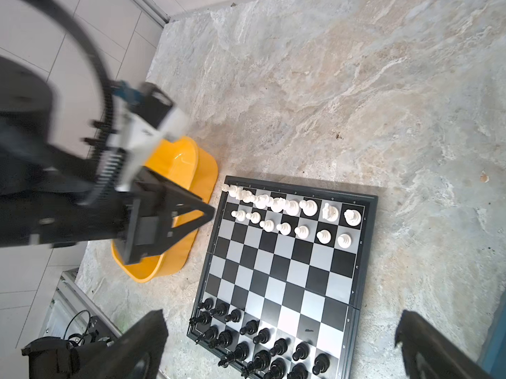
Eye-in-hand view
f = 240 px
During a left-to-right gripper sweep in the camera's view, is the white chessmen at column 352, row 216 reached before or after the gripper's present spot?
after

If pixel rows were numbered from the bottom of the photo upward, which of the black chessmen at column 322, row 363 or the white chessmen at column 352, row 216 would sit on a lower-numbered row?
the black chessmen

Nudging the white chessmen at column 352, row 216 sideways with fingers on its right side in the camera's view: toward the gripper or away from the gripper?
toward the gripper

